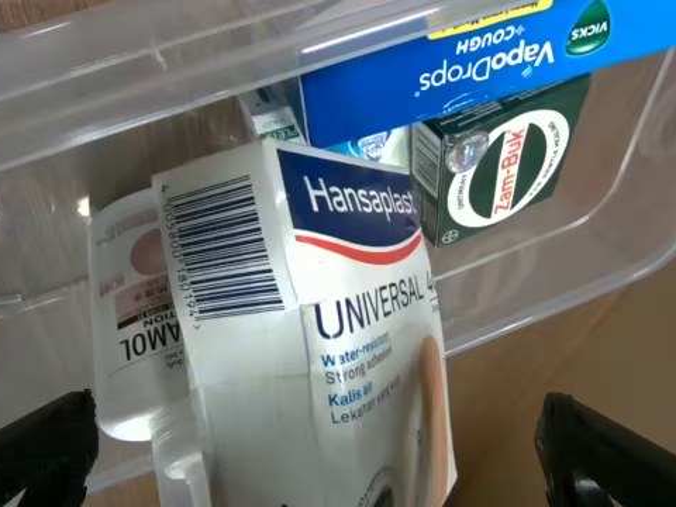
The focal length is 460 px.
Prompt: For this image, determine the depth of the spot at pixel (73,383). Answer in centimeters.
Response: 26.2 centimeters

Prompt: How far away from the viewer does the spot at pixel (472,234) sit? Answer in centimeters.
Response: 20.9 centimeters

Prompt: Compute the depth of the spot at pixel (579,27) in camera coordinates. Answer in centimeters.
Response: 11.8 centimeters

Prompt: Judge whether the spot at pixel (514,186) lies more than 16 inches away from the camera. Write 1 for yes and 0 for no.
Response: 0

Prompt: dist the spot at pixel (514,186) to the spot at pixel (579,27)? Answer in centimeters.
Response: 8.3 centimeters

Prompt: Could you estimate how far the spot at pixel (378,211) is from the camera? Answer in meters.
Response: 0.121 meters

